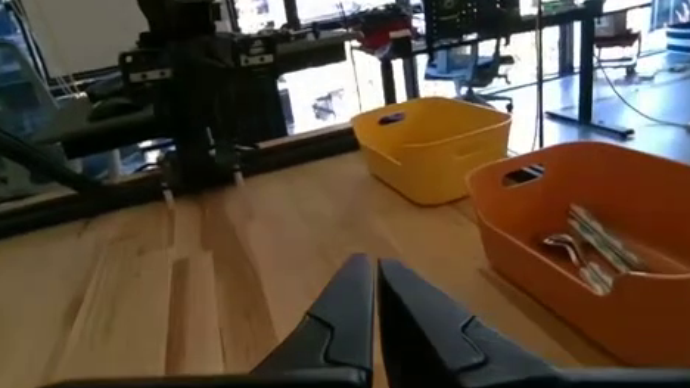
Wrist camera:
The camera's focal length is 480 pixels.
Find the distance between the surface at (398, 376) and the camera. Answer in a sentence.
The surface at (398, 376) appears at a camera distance of 8.2 cm.
dist the surface at (15, 31) to the surface at (465, 149)? Answer in a sentence.
The vector from the surface at (15, 31) to the surface at (465, 149) has a length of 377.0 cm.
Which is more close to camera, the surface at (621, 93) or the surface at (121, 195)? Answer in a sentence.
Between the surface at (621, 93) and the surface at (121, 195), the one closer to the camera is the surface at (121, 195).
Please report the distance between the lens and the surface at (465, 149). Answer in a sentence.
Judging by eye, the surface at (465, 149) is 52.7 cm from the camera.
Could you estimate how far the surface at (213, 59) is from the camera? Answer in a sentence.
The surface at (213, 59) sits 53.3 cm from the camera.
Which is further off, the surface at (15, 31) or the surface at (214, 176)? Answer in a sentence.
Between the surface at (15, 31) and the surface at (214, 176), the greater distance from the camera belongs to the surface at (15, 31).
In three-dimensional space, how far apart are the surface at (214, 176) and the surface at (121, 195)? Answer in a sentence.
The segment joining the surface at (214, 176) and the surface at (121, 195) has a length of 13.9 cm.
